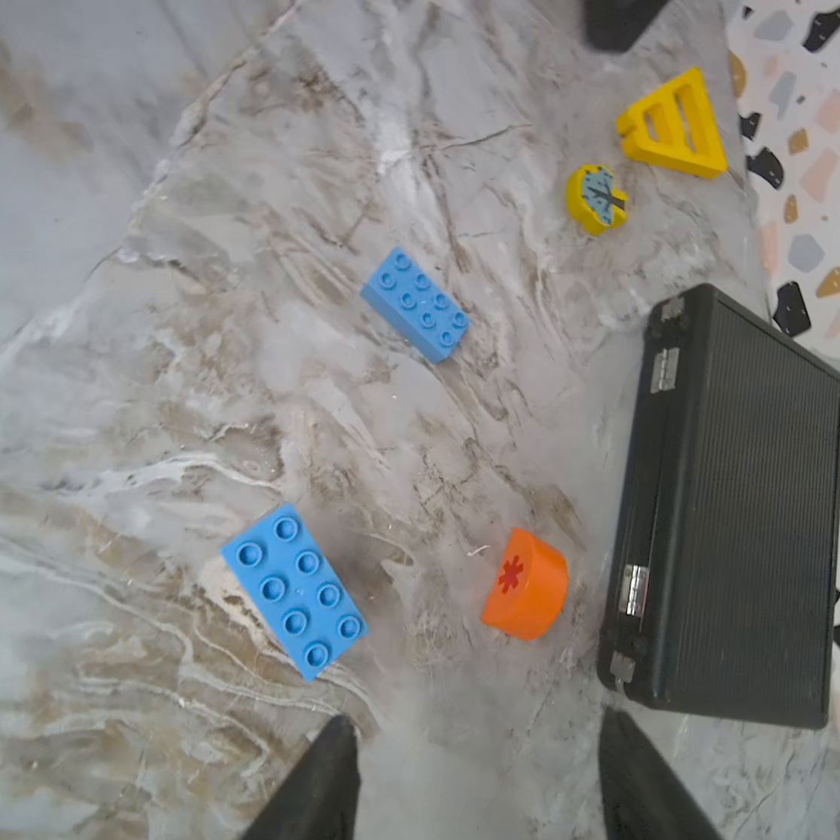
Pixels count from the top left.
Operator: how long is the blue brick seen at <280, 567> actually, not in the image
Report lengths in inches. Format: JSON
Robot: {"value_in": 2.5}
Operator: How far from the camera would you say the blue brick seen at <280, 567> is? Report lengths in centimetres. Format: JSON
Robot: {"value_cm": 21.0}
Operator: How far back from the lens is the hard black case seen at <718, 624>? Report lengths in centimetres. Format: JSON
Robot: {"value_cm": 36.6}
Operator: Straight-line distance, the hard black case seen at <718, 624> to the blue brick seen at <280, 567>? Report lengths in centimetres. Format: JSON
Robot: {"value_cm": 30.5}
